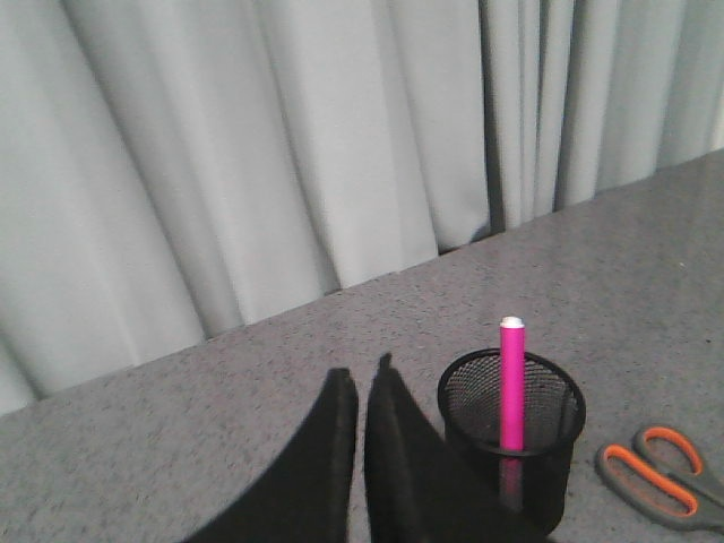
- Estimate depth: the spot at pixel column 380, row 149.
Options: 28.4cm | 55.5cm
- 55.5cm
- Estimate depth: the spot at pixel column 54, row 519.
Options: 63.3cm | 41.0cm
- 41.0cm
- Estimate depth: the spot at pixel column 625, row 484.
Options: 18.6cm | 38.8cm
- 38.8cm
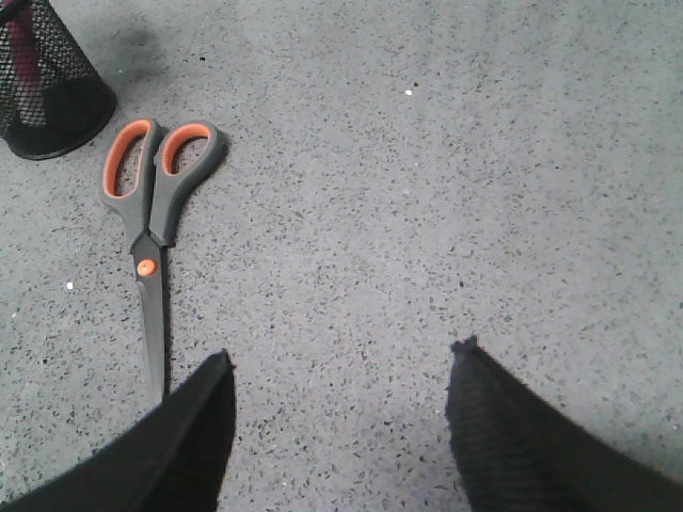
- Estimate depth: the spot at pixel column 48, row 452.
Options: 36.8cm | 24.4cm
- 24.4cm
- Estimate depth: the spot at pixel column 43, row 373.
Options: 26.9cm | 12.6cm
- 26.9cm
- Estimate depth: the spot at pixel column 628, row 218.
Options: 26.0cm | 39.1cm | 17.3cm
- 26.0cm
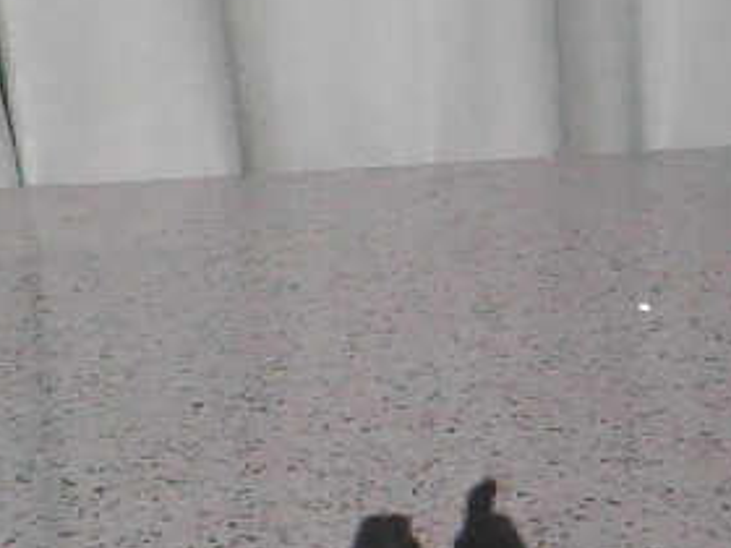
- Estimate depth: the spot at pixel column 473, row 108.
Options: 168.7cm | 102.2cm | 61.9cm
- 61.9cm
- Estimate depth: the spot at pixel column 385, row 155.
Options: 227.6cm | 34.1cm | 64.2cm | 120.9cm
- 64.2cm
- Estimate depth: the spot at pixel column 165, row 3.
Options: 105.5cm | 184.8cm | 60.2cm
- 60.2cm
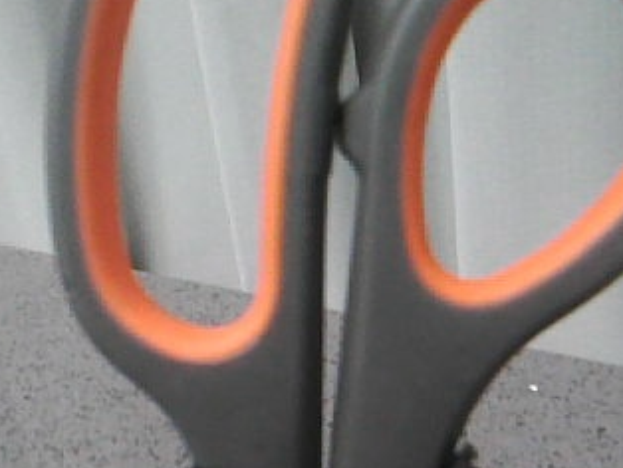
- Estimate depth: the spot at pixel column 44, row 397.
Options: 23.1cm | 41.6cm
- 41.6cm
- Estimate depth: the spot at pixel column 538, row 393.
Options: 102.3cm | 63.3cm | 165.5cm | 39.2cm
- 39.2cm
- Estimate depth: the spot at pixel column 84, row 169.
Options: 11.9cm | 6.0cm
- 11.9cm
